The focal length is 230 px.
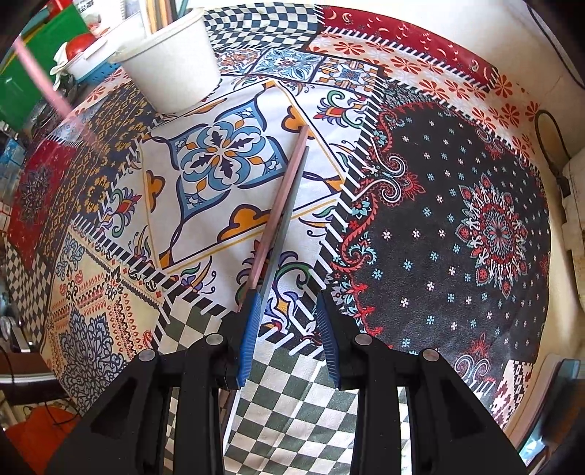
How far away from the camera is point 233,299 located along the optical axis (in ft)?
0.44

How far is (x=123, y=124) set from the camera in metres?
0.19

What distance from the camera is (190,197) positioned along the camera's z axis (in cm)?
15.5

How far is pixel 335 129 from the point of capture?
160 mm

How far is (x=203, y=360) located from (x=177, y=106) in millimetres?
219

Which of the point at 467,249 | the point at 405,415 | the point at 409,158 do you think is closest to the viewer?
the point at 405,415

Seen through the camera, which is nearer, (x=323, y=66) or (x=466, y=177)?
(x=466, y=177)

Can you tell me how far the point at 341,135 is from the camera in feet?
0.52

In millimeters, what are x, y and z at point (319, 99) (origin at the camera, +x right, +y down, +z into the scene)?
(30, -125, 169)

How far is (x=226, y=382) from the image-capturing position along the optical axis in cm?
6.6

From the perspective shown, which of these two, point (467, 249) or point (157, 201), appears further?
point (157, 201)

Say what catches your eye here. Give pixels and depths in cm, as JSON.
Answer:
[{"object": "patterned cloth", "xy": [457, 219], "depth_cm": 13.4}, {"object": "cup", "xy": [172, 62], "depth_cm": 12.6}]

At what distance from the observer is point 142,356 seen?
6.3 cm

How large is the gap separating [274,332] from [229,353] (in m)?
0.06

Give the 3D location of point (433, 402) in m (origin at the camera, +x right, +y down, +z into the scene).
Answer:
(0.044, 0.048, 0.044)

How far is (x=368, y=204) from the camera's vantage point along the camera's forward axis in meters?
0.14

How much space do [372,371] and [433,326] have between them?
9.1cm

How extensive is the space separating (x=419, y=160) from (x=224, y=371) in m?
0.19
